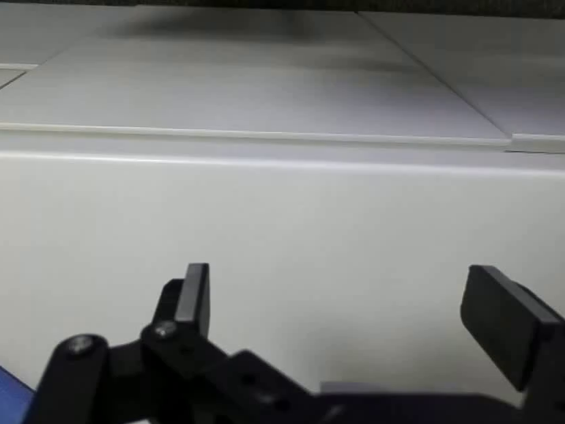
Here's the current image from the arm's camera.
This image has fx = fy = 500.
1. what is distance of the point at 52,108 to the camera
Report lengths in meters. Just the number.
0.362
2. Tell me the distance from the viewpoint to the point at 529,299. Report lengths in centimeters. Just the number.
14.2
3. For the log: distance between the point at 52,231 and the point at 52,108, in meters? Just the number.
0.091
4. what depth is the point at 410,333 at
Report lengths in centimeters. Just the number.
41.3
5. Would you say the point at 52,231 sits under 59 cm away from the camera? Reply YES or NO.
YES.
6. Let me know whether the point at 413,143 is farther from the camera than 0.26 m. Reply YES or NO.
YES.
